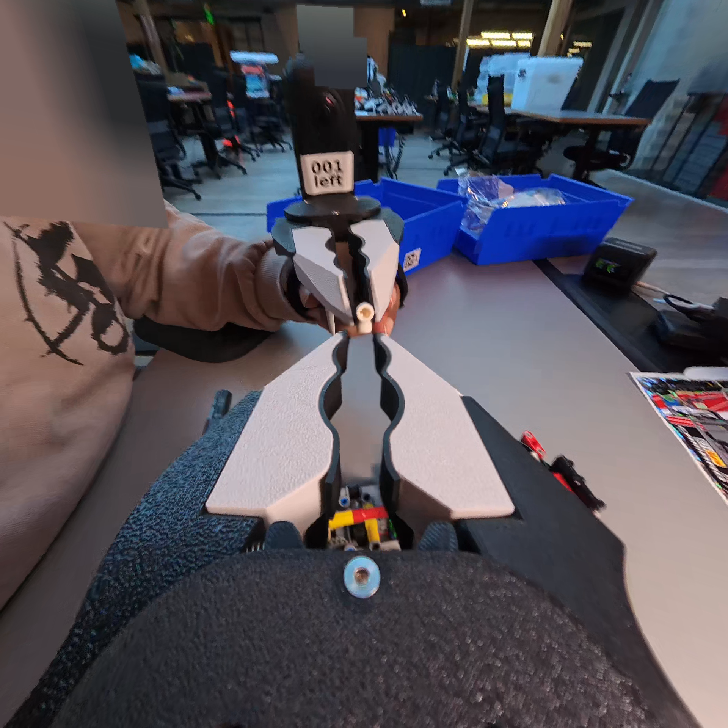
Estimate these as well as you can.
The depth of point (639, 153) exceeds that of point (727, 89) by 109 centimeters.
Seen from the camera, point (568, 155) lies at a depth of 311 centimeters.
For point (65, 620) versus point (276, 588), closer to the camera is point (276, 588).
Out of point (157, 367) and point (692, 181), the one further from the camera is point (692, 181).
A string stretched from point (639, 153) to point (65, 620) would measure 667 centimeters.
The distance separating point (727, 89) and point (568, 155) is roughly 201 centimeters.
